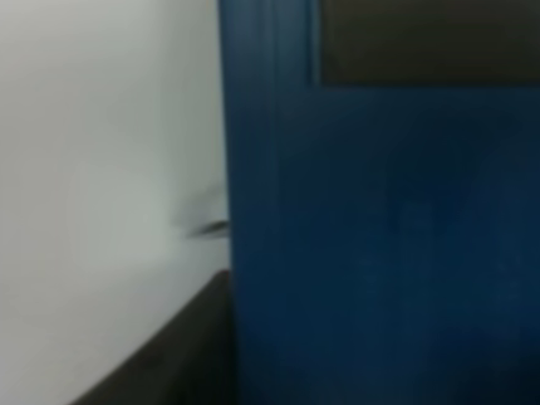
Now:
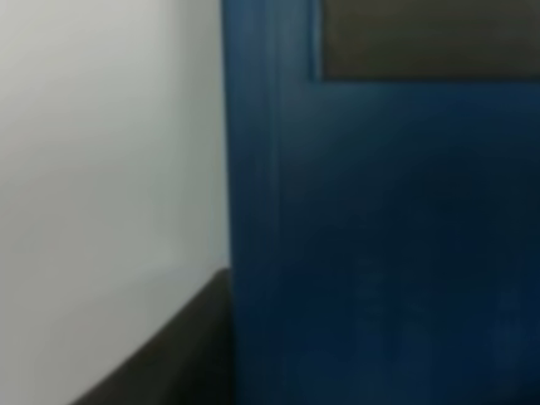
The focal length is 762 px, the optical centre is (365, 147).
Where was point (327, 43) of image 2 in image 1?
moved
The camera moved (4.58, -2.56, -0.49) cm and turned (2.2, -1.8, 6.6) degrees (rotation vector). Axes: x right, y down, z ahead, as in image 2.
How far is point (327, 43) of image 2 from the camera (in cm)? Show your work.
Match in image 1: it moved, so can't triangulate
Estimated depth ≈ 9.0 cm
